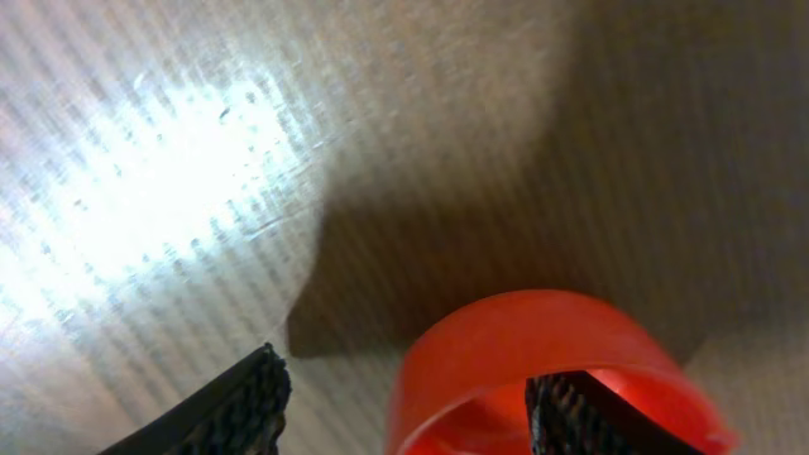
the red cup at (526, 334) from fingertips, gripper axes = right by 24 mm, then up by 18 mm, then back by 8 mm
